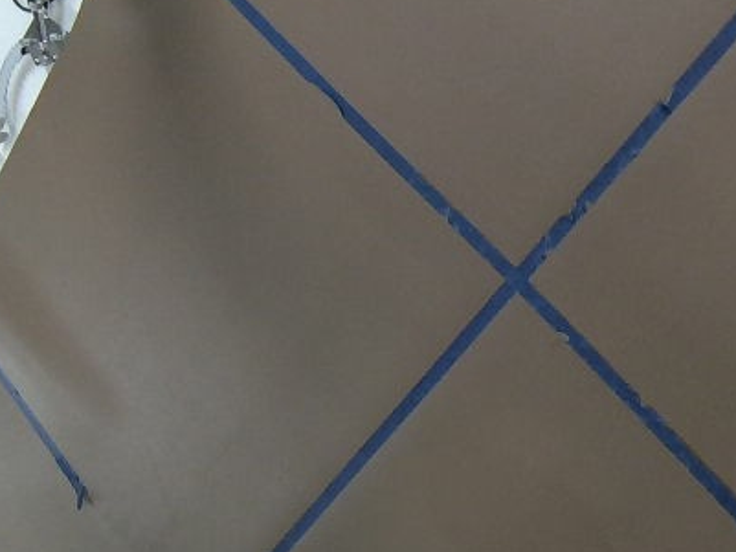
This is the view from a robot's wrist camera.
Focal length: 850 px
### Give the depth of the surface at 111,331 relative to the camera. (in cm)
The depth is 69.8 cm.

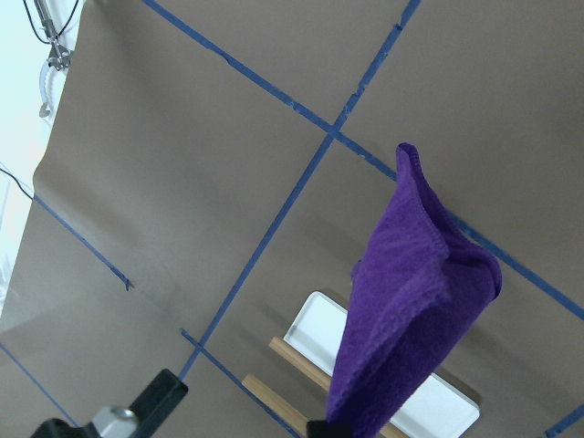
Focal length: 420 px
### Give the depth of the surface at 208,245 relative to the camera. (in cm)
The depth is 61.0 cm.

